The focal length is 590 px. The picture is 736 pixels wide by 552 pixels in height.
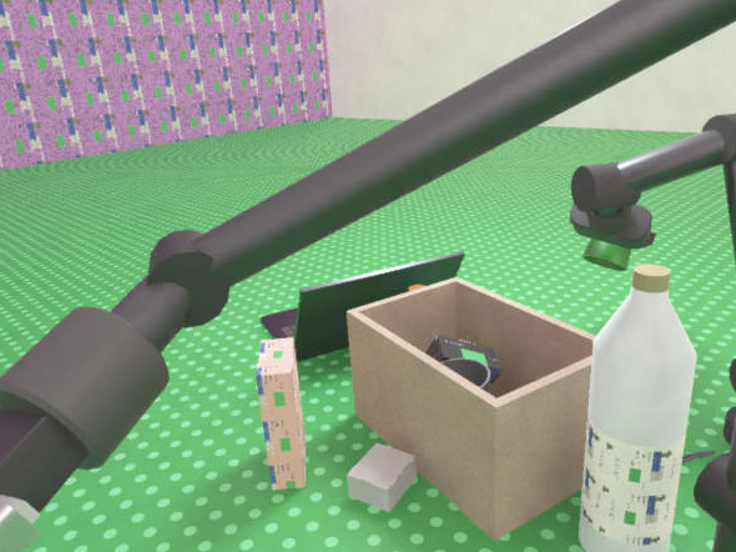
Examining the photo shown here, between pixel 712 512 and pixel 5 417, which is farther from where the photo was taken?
pixel 712 512

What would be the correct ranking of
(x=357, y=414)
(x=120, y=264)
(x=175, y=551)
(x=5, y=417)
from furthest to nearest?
(x=120, y=264) > (x=357, y=414) > (x=175, y=551) > (x=5, y=417)

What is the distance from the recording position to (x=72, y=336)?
329 millimetres

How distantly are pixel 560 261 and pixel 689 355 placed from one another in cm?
94.1

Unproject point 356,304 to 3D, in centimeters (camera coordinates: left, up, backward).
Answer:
(2.0, -4.8, -99.7)

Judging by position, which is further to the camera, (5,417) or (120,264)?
(120,264)

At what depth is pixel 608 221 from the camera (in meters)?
0.839

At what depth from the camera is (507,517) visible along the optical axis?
65.0cm

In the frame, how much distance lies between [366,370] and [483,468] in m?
0.238

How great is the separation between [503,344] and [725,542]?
1.377 ft

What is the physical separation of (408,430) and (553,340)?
0.719 ft

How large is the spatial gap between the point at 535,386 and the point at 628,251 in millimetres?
495

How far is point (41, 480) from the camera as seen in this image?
30.0cm

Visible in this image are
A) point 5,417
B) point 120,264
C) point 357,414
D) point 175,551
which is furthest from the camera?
point 120,264

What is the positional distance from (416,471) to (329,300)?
0.318 meters

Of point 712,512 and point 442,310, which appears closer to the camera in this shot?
point 712,512

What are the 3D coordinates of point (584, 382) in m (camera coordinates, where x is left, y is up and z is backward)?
(-0.241, -0.119, -0.659)

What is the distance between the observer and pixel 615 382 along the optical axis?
53.8cm

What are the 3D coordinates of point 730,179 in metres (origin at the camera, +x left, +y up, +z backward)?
(-0.447, 0.119, -0.729)

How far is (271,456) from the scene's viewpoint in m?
0.727

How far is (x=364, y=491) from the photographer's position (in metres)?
0.709

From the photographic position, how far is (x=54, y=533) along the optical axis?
0.699 metres

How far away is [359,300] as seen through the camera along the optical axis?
39.11 inches
